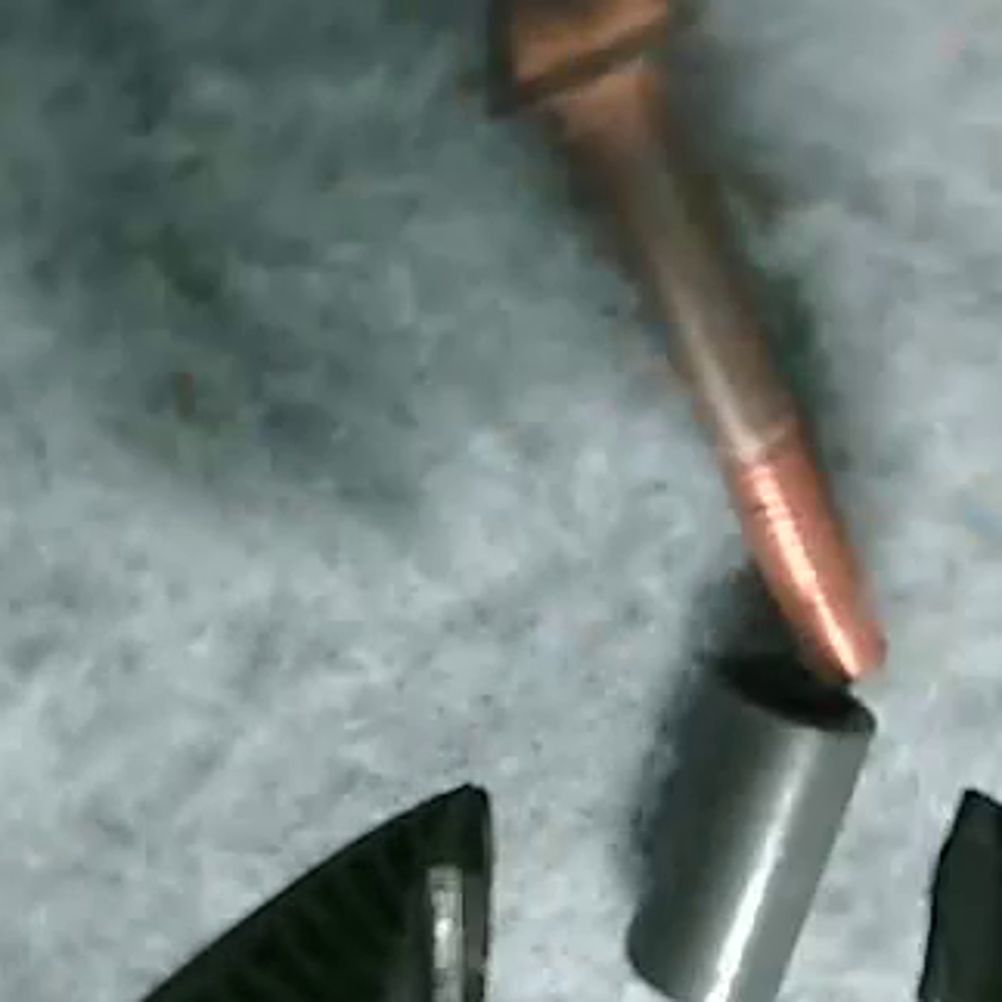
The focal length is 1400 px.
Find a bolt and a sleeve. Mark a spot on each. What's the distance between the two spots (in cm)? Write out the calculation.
Bolt: at (671, 259), depth: about 13.4 cm
Sleeve: at (749, 832), depth: about 14.6 cm
Offset in the image plane: about 5.8 cm
Depth offset = 14.6 - 13.4 = 1.2 cm
Distance = sqrt(offset in the image plane^2 + depth offset^2) = sqrt(5.8^2 + 1.2^2) = 5.9 cm
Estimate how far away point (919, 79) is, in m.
0.137
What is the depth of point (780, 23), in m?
0.133
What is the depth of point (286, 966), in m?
0.100
